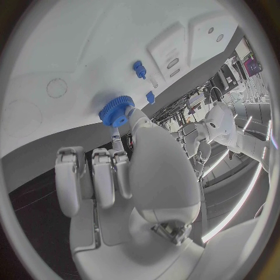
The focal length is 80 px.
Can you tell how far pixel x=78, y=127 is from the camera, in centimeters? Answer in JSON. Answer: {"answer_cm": 14.7}
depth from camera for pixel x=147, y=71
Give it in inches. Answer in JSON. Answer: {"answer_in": 4.6}
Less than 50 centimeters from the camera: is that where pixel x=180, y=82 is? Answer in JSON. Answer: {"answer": true}
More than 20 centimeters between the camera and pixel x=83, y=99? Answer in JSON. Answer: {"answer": false}
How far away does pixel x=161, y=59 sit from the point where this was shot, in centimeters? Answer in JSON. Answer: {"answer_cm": 9.1}
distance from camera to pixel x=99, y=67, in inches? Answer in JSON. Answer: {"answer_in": 2.7}
